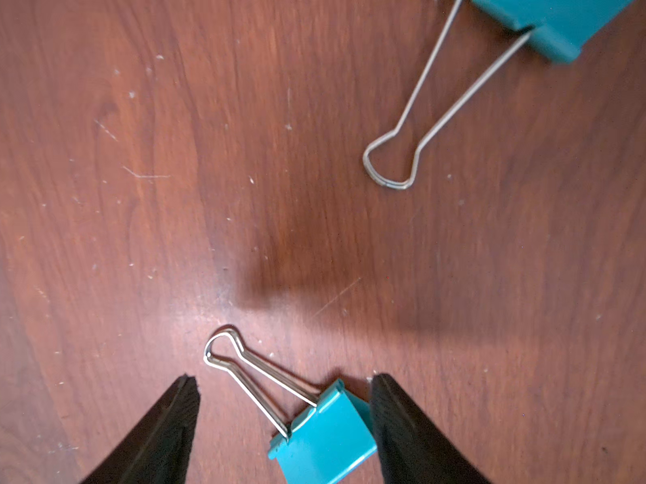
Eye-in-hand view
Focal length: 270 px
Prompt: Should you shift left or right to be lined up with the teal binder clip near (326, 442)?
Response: right

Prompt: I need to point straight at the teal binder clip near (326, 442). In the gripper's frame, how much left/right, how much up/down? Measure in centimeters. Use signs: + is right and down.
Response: 1.7, 4.0

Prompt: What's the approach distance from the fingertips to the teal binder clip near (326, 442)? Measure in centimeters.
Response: 0.7

